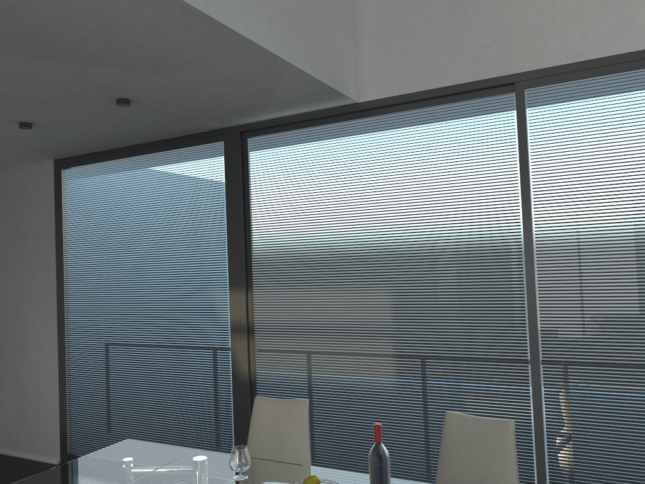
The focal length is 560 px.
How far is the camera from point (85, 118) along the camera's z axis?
12.3ft

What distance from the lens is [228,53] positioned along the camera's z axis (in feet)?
8.93

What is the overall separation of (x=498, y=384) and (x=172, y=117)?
106 inches

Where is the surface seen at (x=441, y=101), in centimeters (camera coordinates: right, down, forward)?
(73, -86, 341)

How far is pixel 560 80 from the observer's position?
308 cm

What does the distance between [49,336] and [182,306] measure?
5.16 ft

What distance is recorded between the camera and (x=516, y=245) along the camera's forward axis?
317cm

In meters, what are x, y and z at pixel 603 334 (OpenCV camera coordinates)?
(1.49, 0.49, 2.96)

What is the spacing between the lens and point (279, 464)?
8.54 feet

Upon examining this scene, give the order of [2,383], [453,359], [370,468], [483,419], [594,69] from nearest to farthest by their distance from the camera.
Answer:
1. [370,468]
2. [483,419]
3. [594,69]
4. [453,359]
5. [2,383]

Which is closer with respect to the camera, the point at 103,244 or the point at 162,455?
the point at 162,455

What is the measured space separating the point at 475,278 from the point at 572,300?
0.53 m

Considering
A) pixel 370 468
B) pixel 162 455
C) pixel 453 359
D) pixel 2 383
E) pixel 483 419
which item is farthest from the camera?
pixel 2 383

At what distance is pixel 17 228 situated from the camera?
5250 mm

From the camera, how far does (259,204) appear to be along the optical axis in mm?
4021

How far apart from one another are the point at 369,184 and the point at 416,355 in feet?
3.66

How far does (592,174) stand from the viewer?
3000 mm

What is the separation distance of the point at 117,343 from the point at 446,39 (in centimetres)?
343

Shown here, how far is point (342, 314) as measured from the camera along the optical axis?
3.70m

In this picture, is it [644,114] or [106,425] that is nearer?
[644,114]

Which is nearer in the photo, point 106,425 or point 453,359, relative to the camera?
point 453,359

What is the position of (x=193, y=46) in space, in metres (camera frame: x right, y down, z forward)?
(-0.60, -0.92, 2.61)

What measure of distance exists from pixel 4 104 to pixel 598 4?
3451 mm
